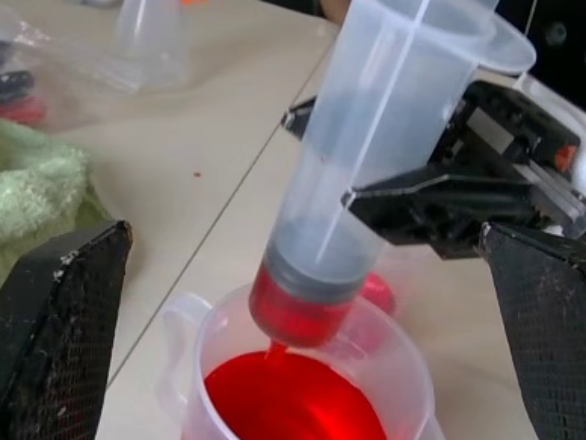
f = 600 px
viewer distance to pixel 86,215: 39 centimeters
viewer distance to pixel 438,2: 15 centimeters
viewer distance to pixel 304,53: 73 centimeters
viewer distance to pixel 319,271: 20 centimeters
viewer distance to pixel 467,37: 15 centimeters
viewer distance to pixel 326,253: 19 centimeters
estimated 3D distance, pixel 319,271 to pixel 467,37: 9 centimeters
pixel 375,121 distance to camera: 16 centimeters
